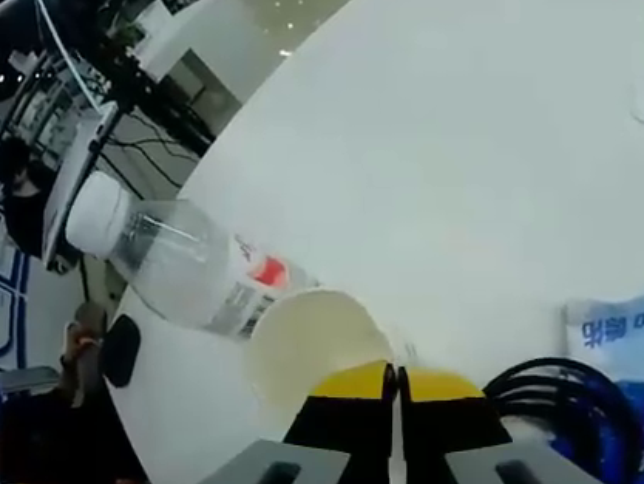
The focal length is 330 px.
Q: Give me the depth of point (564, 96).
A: 19.5 cm
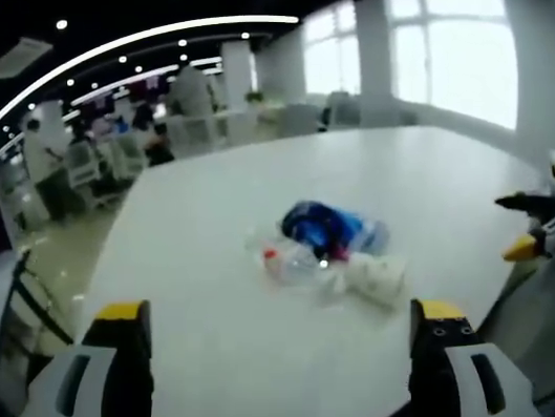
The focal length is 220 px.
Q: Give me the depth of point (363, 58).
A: 263.8 cm
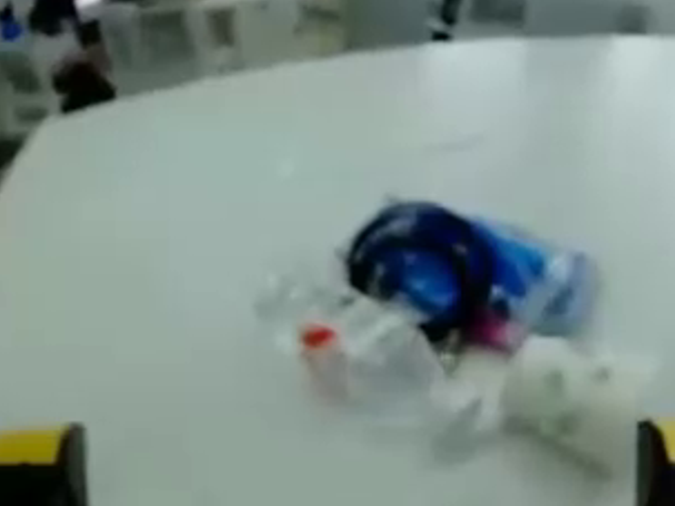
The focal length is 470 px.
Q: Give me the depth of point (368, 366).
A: 27.5 cm
